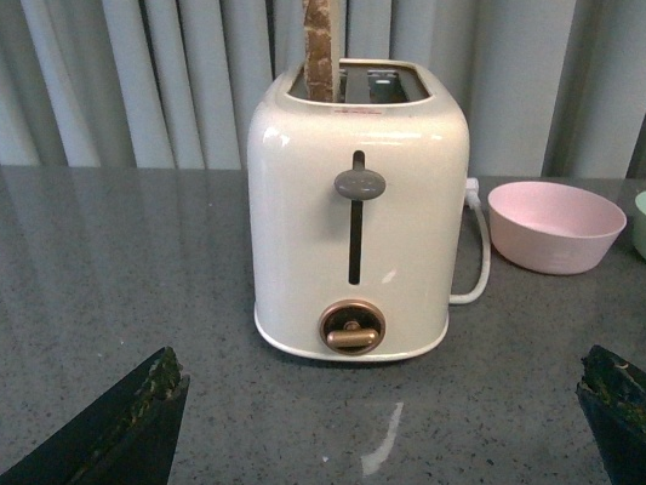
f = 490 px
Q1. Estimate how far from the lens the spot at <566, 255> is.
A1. 39.9cm.

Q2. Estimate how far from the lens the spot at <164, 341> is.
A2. 33.9cm.

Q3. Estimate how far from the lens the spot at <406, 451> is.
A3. 25.9cm.

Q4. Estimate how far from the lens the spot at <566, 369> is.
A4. 31.5cm.

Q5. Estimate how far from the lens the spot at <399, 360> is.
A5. 32.2cm.

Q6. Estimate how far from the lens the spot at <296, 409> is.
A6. 28.6cm.

